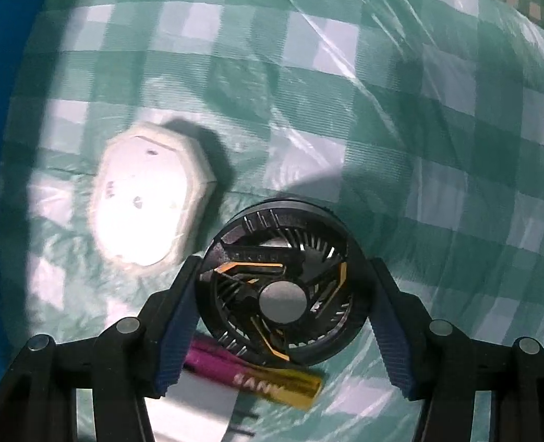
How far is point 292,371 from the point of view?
15.6 centimetres

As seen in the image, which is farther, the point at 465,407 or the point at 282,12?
the point at 282,12

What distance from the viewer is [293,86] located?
0.451 feet

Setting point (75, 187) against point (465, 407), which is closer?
point (465, 407)

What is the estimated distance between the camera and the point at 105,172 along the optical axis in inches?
5.14

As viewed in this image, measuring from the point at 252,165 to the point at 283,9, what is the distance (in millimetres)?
78

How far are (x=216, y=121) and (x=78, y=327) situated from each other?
0.153 meters

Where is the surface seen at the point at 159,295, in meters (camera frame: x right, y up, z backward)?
(-0.035, -0.024, -0.095)

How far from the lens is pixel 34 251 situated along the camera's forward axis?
0.537 feet

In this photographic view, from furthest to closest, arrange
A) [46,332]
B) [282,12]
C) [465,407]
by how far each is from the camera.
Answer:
[46,332] → [282,12] → [465,407]

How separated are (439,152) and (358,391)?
5.33 inches

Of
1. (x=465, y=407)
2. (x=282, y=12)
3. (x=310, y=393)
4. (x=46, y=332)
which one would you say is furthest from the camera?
(x=46, y=332)

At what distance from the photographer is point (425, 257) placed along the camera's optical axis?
146 millimetres

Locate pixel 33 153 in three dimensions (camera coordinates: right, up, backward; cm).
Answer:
(-14.6, 3.6, -15.4)

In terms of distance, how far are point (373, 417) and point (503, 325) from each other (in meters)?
0.094

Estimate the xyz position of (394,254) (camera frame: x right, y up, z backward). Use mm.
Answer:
(58, -17, -147)

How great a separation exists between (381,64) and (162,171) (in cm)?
11.1

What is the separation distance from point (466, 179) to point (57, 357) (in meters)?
0.179

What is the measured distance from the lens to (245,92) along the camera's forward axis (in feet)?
0.458

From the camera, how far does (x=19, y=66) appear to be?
14.5 cm

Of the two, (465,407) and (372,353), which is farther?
(372,353)

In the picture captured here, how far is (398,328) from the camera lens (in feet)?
0.259

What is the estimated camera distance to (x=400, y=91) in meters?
0.133
